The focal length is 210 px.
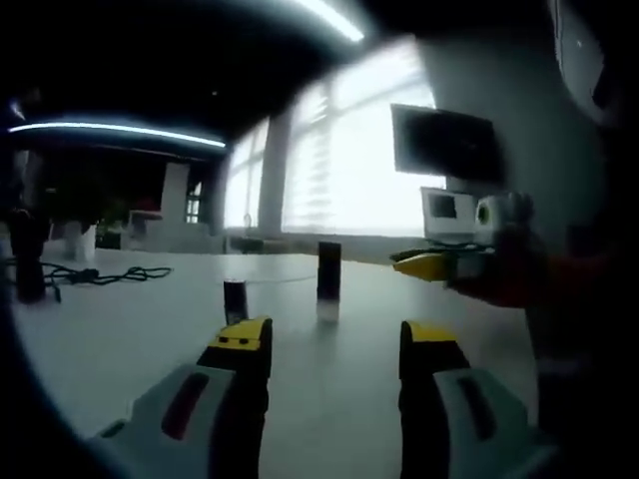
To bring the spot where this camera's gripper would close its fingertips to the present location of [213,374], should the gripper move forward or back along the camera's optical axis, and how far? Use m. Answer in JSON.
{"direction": "back", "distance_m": 0.068}

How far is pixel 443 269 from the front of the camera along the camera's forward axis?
19.2 cm

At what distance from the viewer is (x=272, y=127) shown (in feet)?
9.300

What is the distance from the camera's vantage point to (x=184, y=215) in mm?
4092

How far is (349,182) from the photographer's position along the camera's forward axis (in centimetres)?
176.3

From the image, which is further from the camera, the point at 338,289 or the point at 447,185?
the point at 447,185

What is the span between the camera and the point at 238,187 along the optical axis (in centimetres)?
356.0

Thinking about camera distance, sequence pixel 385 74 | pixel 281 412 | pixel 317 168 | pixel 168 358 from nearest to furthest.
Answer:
pixel 281 412 → pixel 168 358 → pixel 385 74 → pixel 317 168

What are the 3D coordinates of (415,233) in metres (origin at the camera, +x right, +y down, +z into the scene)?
(0.592, 0.005, 1.323)

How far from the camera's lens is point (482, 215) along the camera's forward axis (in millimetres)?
219

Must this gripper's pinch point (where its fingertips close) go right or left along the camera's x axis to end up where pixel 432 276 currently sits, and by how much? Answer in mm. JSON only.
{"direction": "right", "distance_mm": 111}

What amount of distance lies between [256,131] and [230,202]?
1.450 m

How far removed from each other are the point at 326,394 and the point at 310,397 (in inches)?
0.67

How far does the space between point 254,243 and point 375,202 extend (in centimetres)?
143.8

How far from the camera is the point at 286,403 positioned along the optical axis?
0.468 feet

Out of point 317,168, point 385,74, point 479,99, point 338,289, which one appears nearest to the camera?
point 338,289

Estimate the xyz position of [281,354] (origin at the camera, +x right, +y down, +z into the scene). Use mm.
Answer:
(-57, 155, 233)

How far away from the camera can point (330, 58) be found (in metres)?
2.003

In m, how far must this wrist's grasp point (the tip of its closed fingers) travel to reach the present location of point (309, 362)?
0.145

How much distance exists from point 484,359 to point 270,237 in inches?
104.12

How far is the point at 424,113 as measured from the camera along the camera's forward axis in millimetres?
861

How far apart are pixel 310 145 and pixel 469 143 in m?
1.694

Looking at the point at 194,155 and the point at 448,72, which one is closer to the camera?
the point at 448,72

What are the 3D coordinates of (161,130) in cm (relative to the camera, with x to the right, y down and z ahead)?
(-282.8, -174.6, 249.7)

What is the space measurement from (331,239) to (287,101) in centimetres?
216.2

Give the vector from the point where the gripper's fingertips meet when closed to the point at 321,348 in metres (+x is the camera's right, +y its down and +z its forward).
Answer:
(-0.003, 0.107, 0.132)

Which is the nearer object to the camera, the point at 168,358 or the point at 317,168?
the point at 168,358
